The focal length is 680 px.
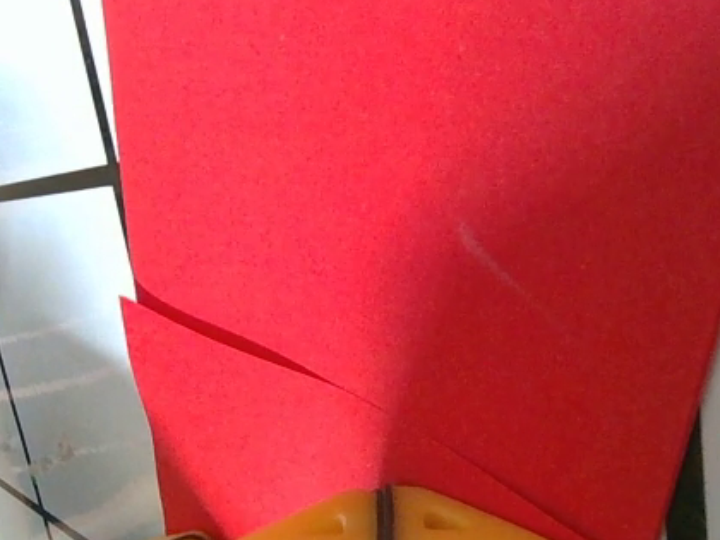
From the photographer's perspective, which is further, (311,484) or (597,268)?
(311,484)

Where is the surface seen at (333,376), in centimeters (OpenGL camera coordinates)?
(-0.4, -1.5, -9.7)

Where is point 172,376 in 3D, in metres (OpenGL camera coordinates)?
(-0.036, -0.020, -0.131)

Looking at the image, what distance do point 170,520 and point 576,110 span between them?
4.96 inches

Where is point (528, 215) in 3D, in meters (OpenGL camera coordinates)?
(0.017, 0.006, -0.069)

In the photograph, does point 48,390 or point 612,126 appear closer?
point 612,126

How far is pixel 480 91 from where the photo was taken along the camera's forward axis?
0.227ft

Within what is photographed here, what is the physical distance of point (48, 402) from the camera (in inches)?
7.28

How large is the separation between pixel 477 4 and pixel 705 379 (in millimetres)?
42

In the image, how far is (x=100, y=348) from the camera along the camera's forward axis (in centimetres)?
15.2

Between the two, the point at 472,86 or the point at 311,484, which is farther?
the point at 311,484

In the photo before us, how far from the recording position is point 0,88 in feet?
0.508

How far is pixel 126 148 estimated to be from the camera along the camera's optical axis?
0.398 ft

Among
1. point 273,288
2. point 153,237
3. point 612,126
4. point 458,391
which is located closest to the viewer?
point 612,126

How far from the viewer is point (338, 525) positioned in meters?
0.080

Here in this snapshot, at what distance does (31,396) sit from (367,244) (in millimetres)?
150

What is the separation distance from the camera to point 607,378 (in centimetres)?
6.7

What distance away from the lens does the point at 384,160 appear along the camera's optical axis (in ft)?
0.264

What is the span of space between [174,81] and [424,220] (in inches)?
2.02

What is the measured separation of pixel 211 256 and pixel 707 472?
0.078m

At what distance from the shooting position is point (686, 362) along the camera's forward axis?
0.200ft

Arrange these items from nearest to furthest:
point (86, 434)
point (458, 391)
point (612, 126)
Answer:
point (612, 126), point (458, 391), point (86, 434)
